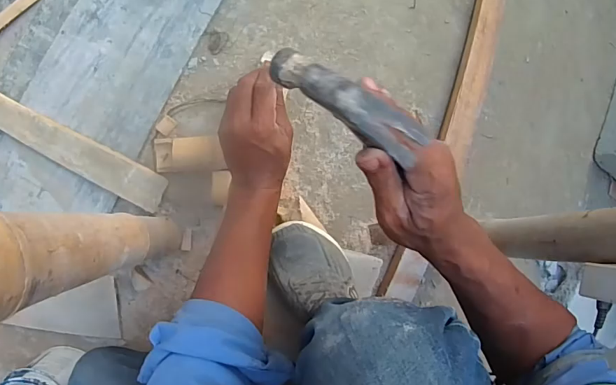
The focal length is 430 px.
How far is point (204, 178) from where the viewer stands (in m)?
0.73

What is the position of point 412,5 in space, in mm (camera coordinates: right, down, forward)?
(239, -390, 843)

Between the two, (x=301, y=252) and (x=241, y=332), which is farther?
(x=301, y=252)

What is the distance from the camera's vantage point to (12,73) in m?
0.62

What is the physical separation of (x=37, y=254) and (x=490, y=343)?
0.40 metres

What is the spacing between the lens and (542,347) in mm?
353

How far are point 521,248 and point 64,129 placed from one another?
0.76m

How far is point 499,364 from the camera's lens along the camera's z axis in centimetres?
39.6

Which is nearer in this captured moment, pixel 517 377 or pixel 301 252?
pixel 517 377

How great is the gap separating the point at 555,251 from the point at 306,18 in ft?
2.00

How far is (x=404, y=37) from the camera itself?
0.83 metres

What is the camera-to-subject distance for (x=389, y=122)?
0.775ft

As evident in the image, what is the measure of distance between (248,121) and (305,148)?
0.35 metres

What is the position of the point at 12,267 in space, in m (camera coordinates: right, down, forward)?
(-0.138, 0.040, 0.169)

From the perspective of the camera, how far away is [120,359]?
0.51 m

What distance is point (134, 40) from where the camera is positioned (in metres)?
0.69

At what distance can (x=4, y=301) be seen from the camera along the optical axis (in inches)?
6.32

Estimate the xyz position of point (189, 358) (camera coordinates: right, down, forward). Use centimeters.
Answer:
(-9.9, 14.9, 35.0)

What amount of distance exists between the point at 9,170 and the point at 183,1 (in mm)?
448

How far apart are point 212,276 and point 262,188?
0.11m
